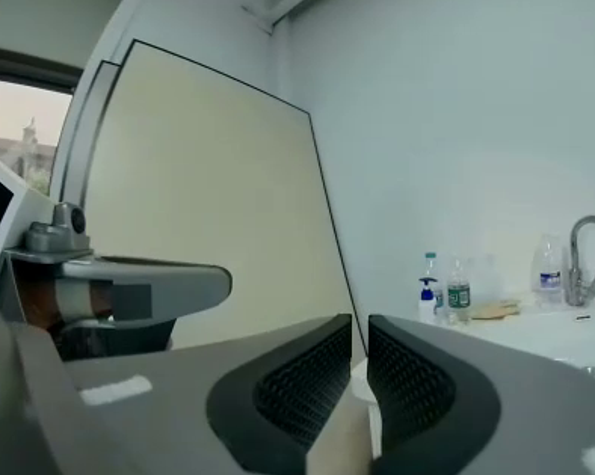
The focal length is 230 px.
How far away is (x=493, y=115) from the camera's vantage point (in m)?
0.515

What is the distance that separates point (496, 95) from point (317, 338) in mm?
932

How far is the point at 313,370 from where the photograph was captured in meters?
0.086

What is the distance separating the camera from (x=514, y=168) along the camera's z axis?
48.8 cm

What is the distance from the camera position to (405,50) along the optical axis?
0.724 meters

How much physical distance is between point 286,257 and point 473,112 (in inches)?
34.44

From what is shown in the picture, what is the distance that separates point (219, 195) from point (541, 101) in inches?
45.48

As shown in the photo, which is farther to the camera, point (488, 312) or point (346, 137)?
point (346, 137)

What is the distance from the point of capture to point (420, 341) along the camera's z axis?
0.238ft

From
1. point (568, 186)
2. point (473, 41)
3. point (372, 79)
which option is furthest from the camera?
point (372, 79)

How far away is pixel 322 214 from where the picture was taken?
1.032 meters

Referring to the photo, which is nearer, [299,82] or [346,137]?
[346,137]

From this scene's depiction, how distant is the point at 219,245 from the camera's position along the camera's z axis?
75.7 cm

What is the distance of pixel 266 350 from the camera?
3.19 inches

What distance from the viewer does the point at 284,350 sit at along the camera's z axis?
0.267 ft

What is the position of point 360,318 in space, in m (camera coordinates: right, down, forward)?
(0.259, 0.363, 0.957)

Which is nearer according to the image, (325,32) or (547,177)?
(547,177)

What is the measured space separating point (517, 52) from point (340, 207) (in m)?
0.977

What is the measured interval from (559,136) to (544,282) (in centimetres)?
47.8

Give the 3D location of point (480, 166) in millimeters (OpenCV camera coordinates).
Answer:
(599, -230, 570)

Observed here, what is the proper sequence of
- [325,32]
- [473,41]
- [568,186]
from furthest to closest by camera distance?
[325,32], [473,41], [568,186]

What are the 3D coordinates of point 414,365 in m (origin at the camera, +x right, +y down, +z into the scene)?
(0.039, 0.048, 0.070)

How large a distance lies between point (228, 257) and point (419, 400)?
740 millimetres
